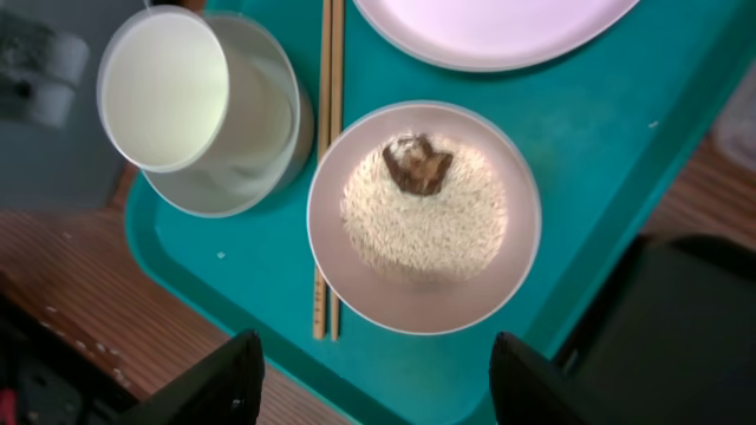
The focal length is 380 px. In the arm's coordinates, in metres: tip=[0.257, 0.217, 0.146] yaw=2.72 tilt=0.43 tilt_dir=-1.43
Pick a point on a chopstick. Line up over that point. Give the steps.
Chopstick: at (324, 108)
Going straight down, the gripper lands at: (432, 253)
Offset right in the image ≈ -0.070 m
Offset up in the image ≈ 0.091 m
Image right, in the arm's axes = (cos(yaw), sin(yaw)) = (cos(2.72), sin(2.72)) = (-0.912, 0.409)
Image up, in the arm's axes = (-sin(yaw), cos(yaw)) = (-0.409, -0.912)
Move = offset right * image right + offset up * image up = -0.070 * (-0.912, 0.409) + 0.091 * (-0.409, -0.912) = (0.027, -0.112) m
New position = tip + move = (0.257, 0.217) + (0.027, -0.112) = (0.284, 0.105) m
Length of the move = sqrt(0.027^2 + (-0.112)^2) = 0.115 m
Lined up already (within 0.02 m)? 0.115 >= 0.02, so no
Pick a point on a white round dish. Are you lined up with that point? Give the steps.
White round dish: at (478, 36)
Going straight down, the gripper lands at: (432, 253)
Offset right in the image ≈ 0.026 m
Offset up in the image ≈ 0.129 m
Image right, in the arm's axes = (cos(yaw), sin(yaw)) = (cos(2.72), sin(2.72)) = (-0.912, 0.409)
Image up, in the arm's axes = (-sin(yaw), cos(yaw)) = (-0.409, -0.912)
Move = offset right * image right + offset up * image up = 0.026 * (-0.912, 0.409) + 0.129 * (-0.409, -0.912) = (-0.076, -0.107) m
New position = tip + move = (0.257, 0.217) + (-0.076, -0.107) = (0.181, 0.110) m
Length of the move = sqrt((-0.076)^2 + (-0.107)^2) = 0.131 m
Lined up (within 0.02 m)? 0.131 >= 0.02, so no
